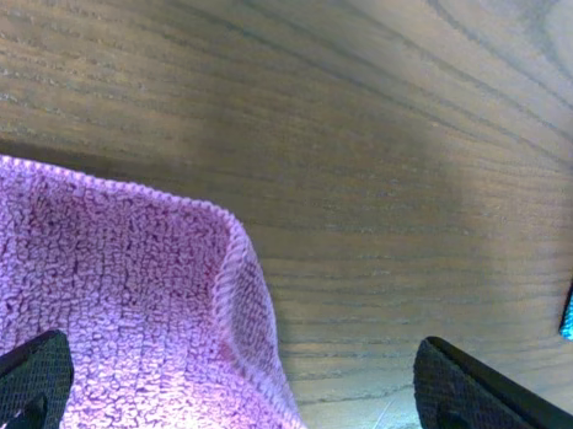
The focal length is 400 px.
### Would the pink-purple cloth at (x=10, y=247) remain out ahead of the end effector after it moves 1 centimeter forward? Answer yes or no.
Yes

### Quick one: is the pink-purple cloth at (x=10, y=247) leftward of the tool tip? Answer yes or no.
Yes

